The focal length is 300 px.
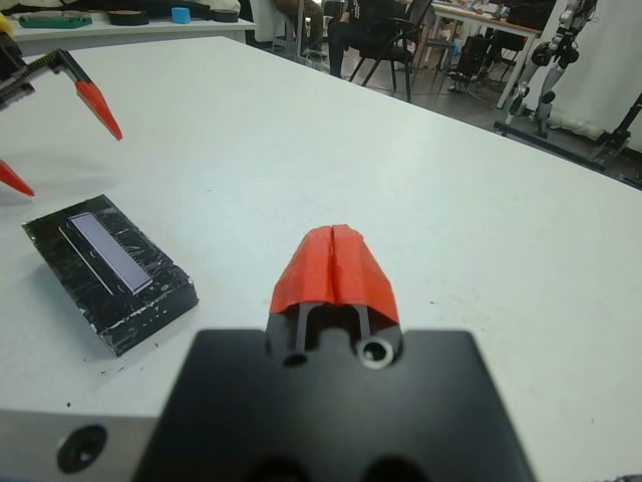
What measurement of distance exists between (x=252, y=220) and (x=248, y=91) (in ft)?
1.225

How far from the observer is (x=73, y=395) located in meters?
0.156

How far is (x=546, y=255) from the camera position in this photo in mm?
292

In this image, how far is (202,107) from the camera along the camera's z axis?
18.02 inches

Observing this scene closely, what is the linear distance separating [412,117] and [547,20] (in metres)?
4.124

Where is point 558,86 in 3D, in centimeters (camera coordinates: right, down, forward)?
(235.3, -178.4, 303.8)

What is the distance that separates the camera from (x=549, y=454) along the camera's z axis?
0.534 feet

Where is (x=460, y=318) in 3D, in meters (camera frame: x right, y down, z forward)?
(0.098, 0.044, 0.224)

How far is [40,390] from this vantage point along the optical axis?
6.12 inches

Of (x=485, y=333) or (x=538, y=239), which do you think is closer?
(x=485, y=333)

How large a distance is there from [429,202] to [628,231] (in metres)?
0.239

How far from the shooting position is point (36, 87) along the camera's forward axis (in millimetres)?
456

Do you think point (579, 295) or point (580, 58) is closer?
point (579, 295)

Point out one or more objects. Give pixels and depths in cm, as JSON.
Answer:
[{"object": "lid", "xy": [111, 257], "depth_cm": 19.3}, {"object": "table", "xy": [331, 151], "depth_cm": 40.0}]

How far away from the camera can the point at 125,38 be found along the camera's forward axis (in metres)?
0.898

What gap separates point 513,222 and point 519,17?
451.0cm

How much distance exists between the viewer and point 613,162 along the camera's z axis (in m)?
2.677

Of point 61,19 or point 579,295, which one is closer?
point 579,295
